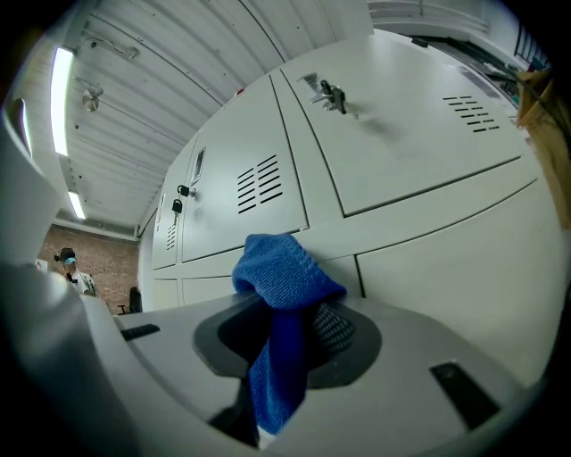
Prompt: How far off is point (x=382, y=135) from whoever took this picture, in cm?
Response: 9.9 centimetres

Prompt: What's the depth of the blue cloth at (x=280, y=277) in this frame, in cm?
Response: 6.8 centimetres

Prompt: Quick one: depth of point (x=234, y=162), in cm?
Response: 19.7 centimetres

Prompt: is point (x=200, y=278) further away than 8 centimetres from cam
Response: Yes

